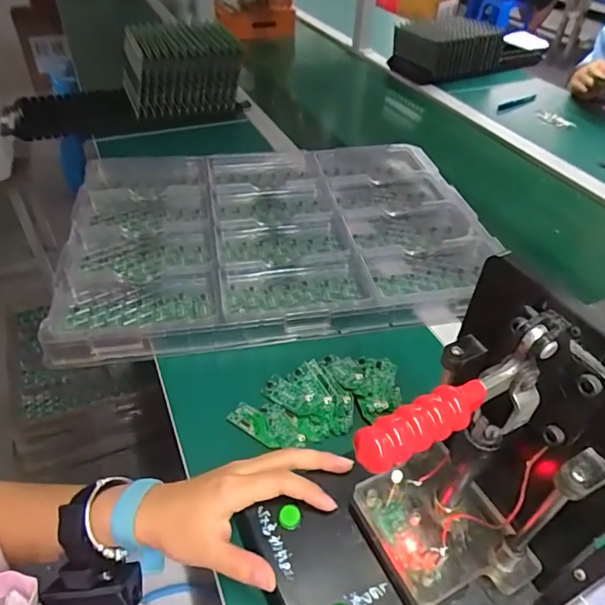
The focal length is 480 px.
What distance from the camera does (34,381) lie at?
1.080 m

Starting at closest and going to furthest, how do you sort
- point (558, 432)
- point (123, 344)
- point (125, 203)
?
point (558, 432) → point (123, 344) → point (125, 203)

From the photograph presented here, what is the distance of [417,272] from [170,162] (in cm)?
45.1

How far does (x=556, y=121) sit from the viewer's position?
3.328ft

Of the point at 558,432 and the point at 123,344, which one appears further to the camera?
the point at 123,344

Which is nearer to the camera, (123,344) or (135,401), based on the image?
(123,344)

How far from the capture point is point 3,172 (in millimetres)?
1008

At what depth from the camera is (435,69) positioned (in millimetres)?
1193

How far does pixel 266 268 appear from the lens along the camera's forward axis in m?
0.604

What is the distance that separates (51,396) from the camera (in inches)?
41.54

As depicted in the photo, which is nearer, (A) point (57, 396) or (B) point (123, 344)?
(B) point (123, 344)

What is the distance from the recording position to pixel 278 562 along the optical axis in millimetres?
316

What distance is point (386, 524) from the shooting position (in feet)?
1.053

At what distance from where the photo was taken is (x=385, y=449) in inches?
7.51

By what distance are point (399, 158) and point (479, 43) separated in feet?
1.697

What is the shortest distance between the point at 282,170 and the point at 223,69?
0.861 feet

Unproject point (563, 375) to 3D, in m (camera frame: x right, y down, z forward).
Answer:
(0.127, 0.036, 0.232)

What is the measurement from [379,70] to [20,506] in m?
1.306

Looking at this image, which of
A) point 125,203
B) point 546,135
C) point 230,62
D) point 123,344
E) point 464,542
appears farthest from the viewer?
point 546,135

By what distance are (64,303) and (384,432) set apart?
474 millimetres

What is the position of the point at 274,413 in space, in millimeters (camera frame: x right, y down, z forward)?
(-27, 107, 461)

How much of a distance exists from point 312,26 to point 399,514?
1.736 metres

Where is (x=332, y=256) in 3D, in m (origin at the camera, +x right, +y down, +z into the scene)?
(0.039, -0.059, 0.616)
